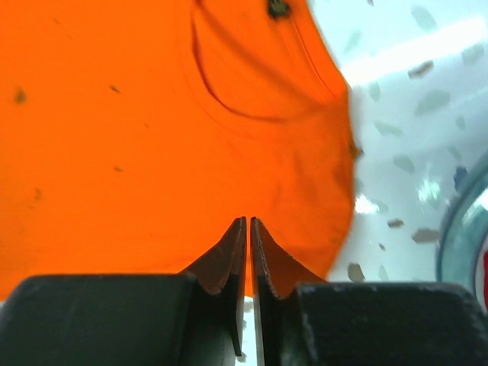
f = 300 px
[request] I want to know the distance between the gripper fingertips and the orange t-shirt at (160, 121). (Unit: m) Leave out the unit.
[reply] 0.165
